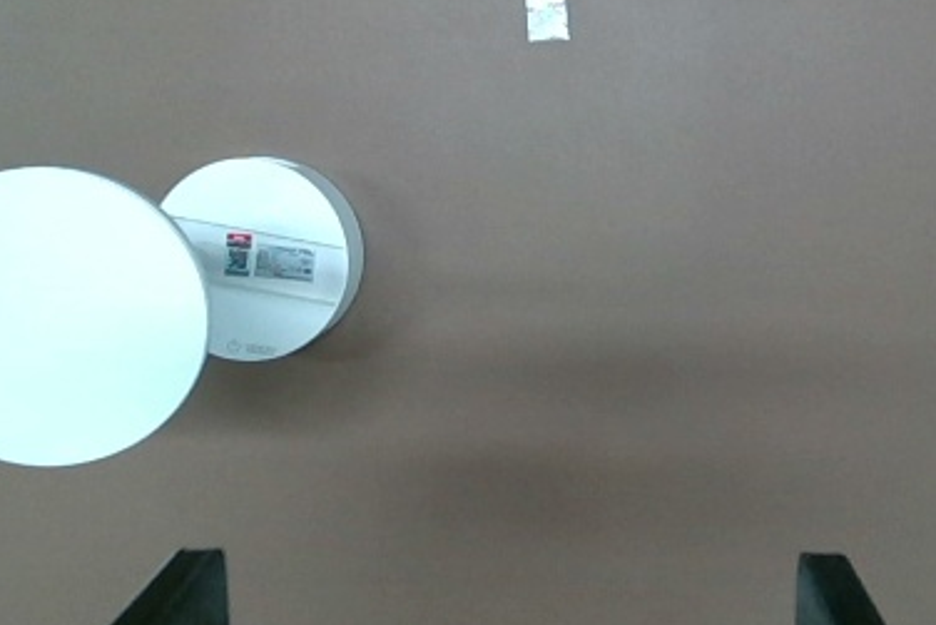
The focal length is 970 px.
Question: fingertips to the small white scrap at (548, 6) under 70 cm?
Answer: Yep

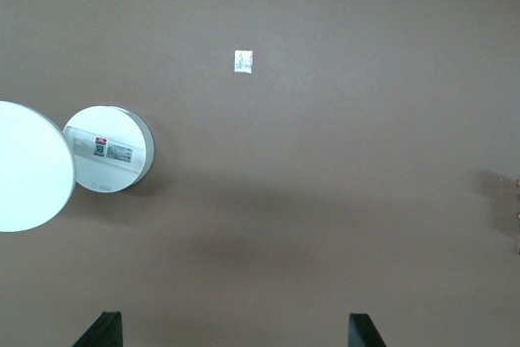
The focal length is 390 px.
Question: fingertips to the small white scrap at (243, 63) under 90 cm?
Answer: Yep

